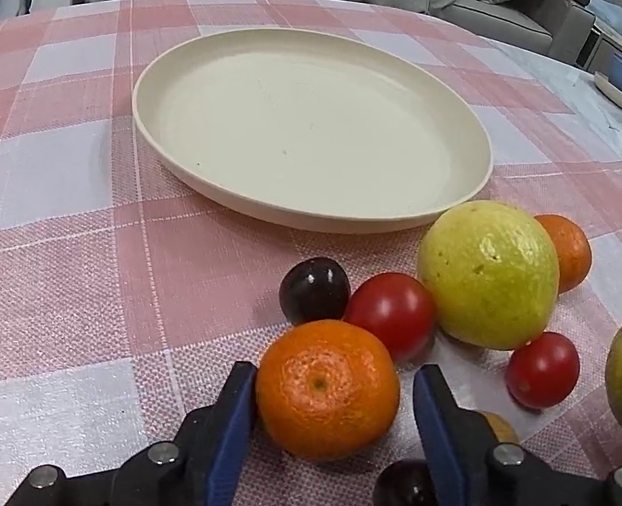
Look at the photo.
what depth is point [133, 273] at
Around 16.3 centimeters
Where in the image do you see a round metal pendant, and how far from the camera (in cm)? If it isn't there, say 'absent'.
absent
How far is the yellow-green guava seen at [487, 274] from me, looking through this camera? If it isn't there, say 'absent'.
Around 14.1 centimeters
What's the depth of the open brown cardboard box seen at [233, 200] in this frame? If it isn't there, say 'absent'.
absent
